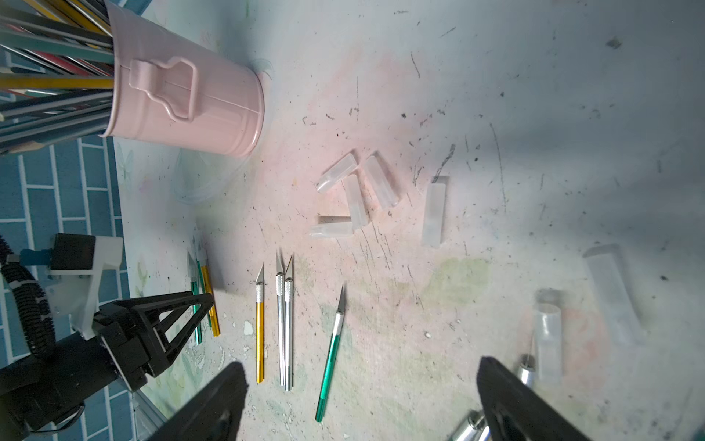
* **the green knife located at (341, 302) side-to-side offset:** Left 1.4cm.
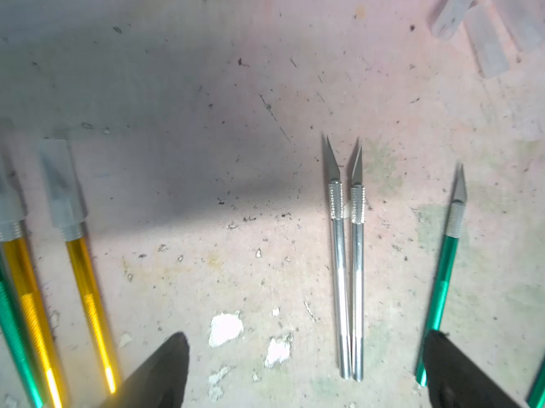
* **the translucent whitish protective cap located at (2, 203) side-to-side offset:** Left 14.8cm.
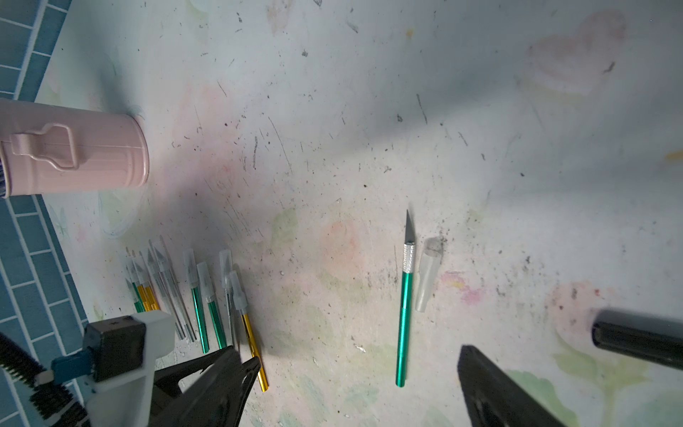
* **the translucent whitish protective cap located at (430, 260) side-to-side offset:** Right 5.9cm.
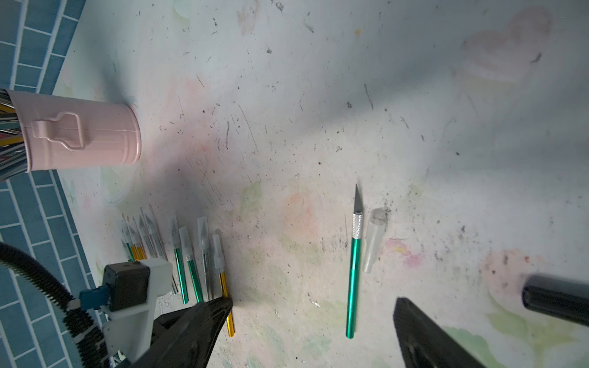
* **the translucent whitish protective cap located at (377, 223) side-to-side offset:** Right 6.3cm.
